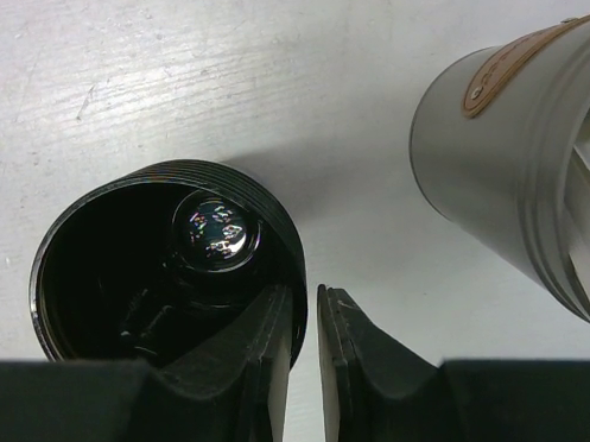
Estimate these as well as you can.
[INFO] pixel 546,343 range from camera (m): 0.298
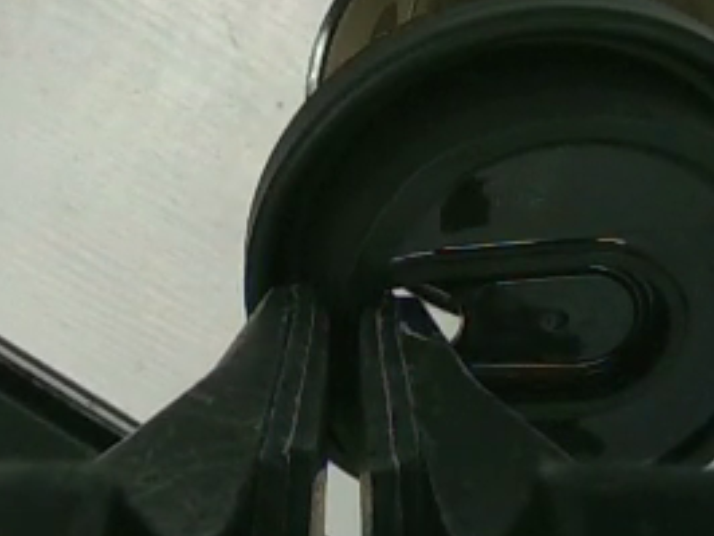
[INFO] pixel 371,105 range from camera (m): 0.139
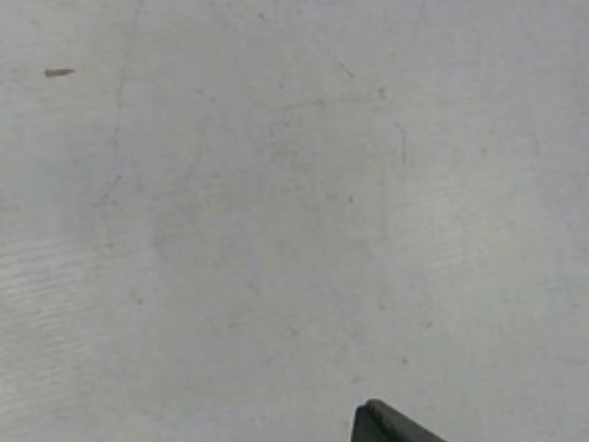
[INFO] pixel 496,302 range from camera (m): 0.403
